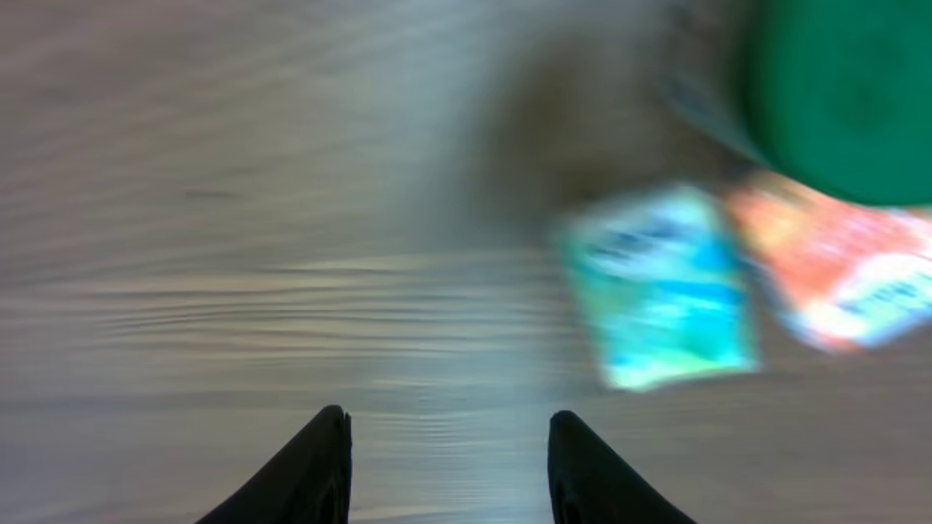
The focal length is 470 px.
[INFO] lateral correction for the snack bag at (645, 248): right
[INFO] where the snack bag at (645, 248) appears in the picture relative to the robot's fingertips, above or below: above
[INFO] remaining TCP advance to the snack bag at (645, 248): 8.4 centimetres
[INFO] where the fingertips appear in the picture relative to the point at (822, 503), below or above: above
